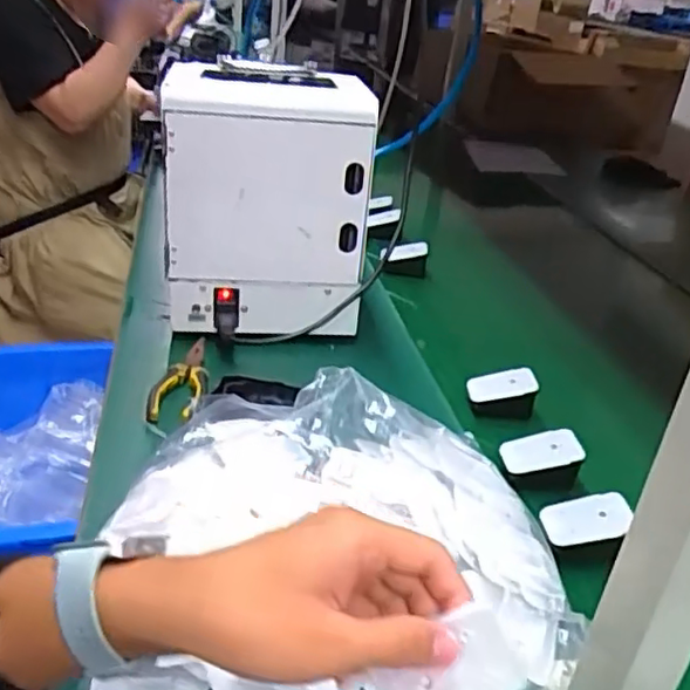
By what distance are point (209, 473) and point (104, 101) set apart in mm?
1104

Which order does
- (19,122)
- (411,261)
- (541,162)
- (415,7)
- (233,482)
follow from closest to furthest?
(233,482) < (411,261) < (19,122) < (541,162) < (415,7)

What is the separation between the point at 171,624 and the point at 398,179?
63.71 inches

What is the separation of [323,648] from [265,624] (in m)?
0.026

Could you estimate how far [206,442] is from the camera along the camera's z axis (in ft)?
1.923

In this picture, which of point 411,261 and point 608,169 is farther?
point 608,169

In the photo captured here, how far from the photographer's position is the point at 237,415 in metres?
0.624

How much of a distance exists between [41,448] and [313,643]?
0.648 m

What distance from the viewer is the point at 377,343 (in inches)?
33.25

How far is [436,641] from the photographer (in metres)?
0.310

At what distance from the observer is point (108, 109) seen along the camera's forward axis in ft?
4.832

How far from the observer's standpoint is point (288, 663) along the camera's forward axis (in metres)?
0.299

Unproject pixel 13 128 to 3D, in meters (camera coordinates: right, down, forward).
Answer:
(-0.700, -0.458, 1.523)

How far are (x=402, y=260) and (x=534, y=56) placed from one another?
1.245 meters

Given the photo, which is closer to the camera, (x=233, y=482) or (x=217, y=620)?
(x=217, y=620)

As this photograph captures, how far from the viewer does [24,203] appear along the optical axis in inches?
60.04

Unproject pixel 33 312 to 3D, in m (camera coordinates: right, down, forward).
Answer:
(-0.689, -0.072, 1.588)

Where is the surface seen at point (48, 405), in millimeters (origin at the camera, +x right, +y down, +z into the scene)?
(-368, 76, 892)

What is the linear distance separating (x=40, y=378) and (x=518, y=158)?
1.204m

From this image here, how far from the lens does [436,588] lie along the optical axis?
0.330 metres

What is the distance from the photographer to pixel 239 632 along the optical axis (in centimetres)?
29.9

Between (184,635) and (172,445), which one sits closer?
(184,635)

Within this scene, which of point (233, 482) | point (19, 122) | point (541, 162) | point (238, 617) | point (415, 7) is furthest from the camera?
point (415, 7)
